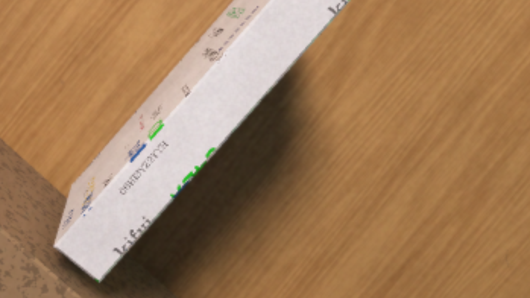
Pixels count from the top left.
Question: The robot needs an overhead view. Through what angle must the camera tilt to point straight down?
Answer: Around 14°

